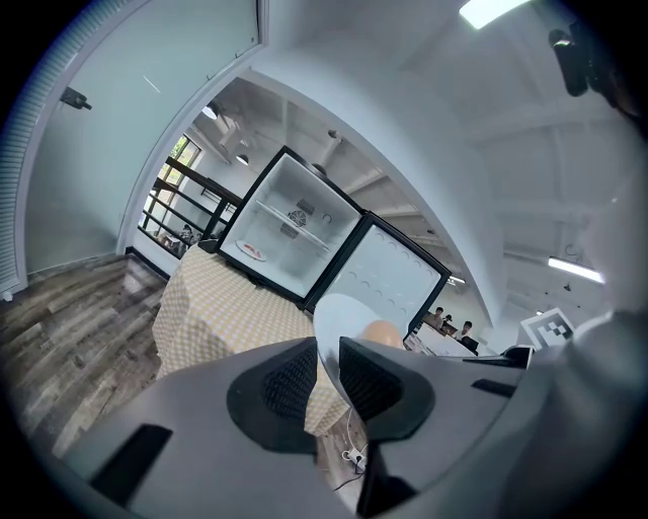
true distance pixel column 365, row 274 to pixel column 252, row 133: 223.4 inches
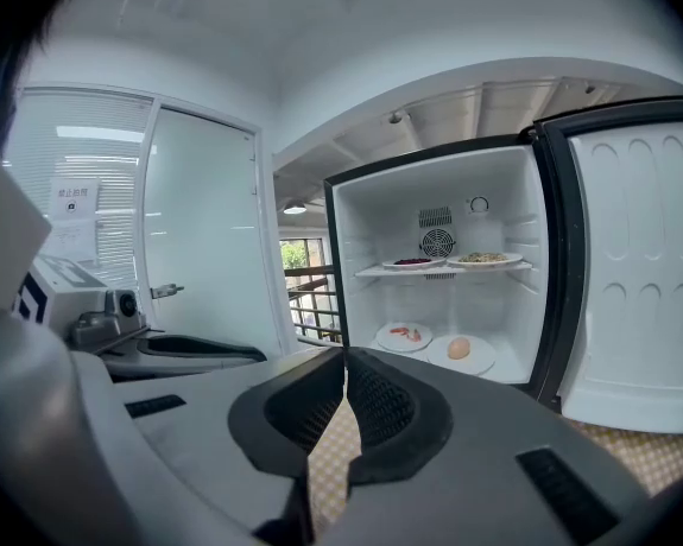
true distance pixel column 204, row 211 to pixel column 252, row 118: 41.7 inches
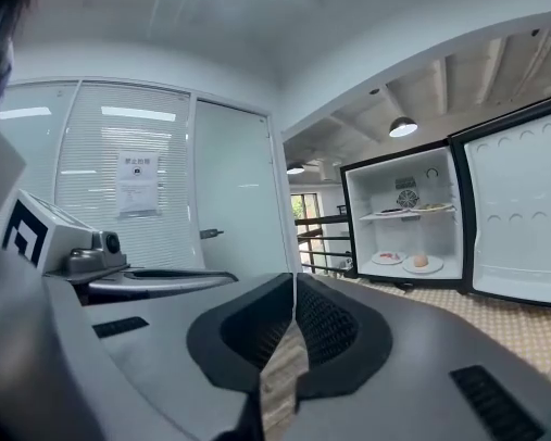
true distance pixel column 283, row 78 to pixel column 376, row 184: 88.3 inches
